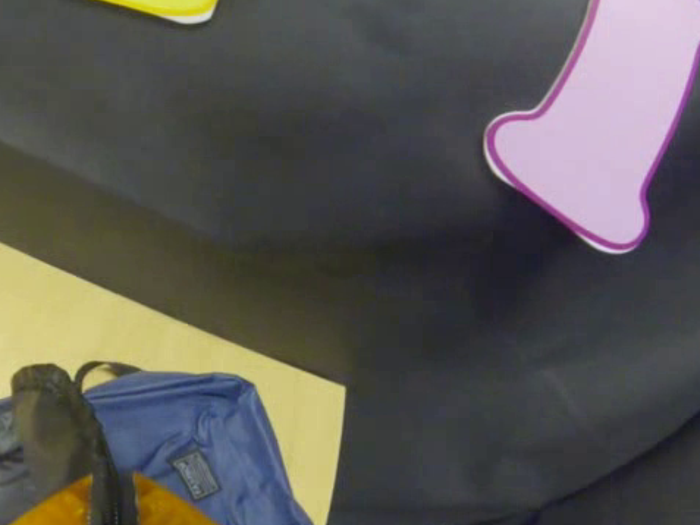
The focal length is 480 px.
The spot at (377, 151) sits 360 millimeters from the camera.
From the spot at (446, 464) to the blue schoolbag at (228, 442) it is 379 millimeters.
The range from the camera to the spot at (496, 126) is 335 millimeters.
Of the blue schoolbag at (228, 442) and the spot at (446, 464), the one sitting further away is the spot at (446, 464).
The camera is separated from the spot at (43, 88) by 334 millimeters.
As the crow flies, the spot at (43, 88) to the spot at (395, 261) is 348 millimeters.
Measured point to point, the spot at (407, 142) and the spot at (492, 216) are 94 millimeters apart.
